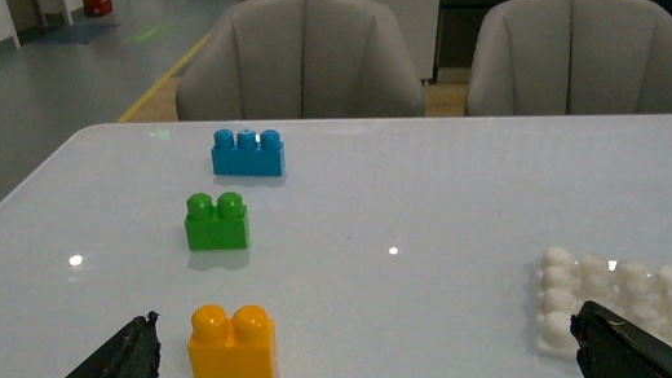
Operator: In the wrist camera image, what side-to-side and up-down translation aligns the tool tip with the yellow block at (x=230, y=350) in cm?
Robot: left by 6.6, down by 22.5
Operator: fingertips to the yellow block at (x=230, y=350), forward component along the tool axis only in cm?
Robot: 20.4
